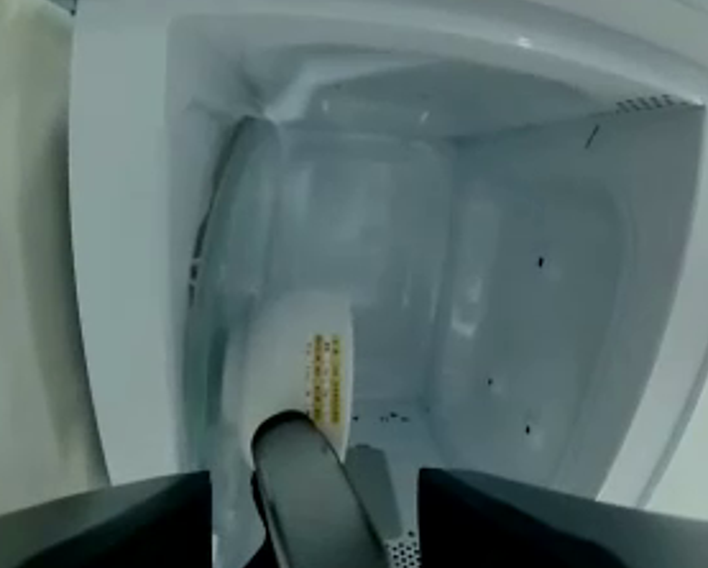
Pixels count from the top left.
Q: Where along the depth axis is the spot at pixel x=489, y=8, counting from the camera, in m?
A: 0.084 m.
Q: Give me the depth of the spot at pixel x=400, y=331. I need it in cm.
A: 39.6 cm.
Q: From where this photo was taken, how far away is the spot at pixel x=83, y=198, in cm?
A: 9.1 cm.
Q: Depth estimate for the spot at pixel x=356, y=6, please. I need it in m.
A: 0.084 m.
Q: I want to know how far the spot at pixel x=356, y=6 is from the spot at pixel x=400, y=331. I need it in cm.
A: 33.8 cm.
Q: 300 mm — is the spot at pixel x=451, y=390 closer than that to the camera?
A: No.
